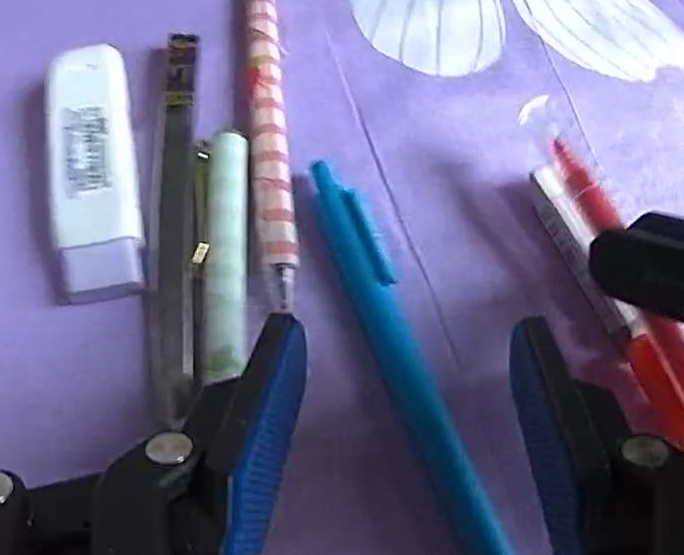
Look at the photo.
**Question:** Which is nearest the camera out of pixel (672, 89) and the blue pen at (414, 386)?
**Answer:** That's the blue pen at (414, 386).

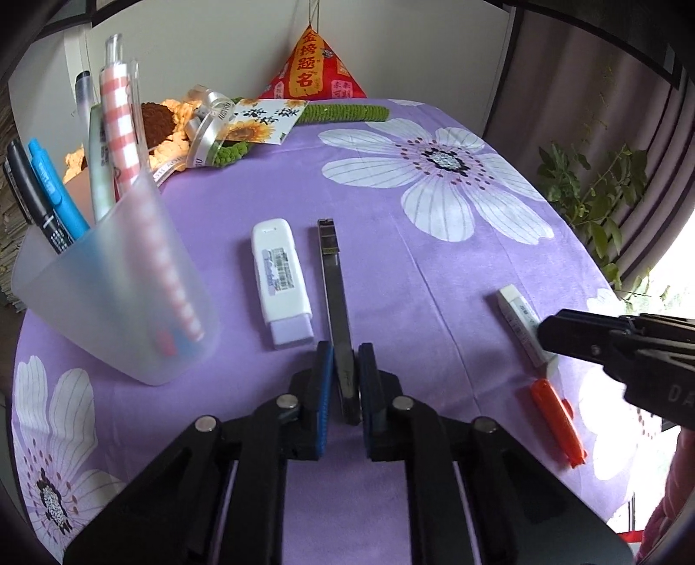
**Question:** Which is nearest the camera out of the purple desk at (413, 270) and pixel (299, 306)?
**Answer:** That's pixel (299, 306).

